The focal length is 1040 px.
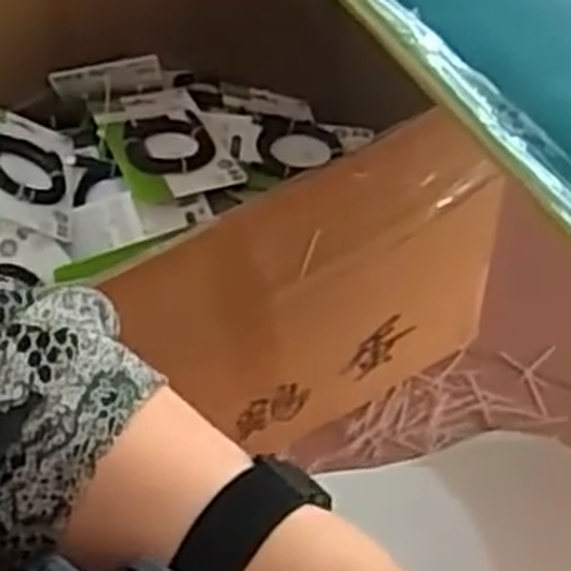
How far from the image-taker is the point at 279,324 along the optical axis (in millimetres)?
895

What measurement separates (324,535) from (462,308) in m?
0.86

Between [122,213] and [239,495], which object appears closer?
[239,495]

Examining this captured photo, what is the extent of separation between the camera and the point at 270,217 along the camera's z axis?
789 millimetres

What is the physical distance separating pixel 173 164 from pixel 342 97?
9.82 inches

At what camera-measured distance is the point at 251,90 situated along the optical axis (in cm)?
109.3

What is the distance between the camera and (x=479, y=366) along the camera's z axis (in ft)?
4.06

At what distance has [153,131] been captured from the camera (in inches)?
38.51

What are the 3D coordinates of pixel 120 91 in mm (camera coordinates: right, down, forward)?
(-163, -192, 1015)

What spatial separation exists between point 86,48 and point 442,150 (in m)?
0.36

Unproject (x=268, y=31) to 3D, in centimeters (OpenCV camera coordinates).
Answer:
(-1.7, -24.1, 96.9)

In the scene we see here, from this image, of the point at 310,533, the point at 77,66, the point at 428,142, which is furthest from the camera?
the point at 77,66

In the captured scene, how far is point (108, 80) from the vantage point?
993 millimetres

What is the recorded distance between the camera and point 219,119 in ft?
3.31

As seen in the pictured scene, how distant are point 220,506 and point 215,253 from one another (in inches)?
18.03

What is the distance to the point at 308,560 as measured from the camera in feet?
1.05

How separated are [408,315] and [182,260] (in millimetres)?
369

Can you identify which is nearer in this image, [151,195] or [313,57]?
[151,195]

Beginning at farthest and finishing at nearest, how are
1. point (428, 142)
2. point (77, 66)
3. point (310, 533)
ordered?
point (77, 66) → point (428, 142) → point (310, 533)

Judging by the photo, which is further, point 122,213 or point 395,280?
point 395,280

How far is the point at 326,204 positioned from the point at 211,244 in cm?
10.2

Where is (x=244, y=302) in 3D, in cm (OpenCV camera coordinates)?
(-3.3, 1.3, 84.3)

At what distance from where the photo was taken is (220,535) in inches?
13.38
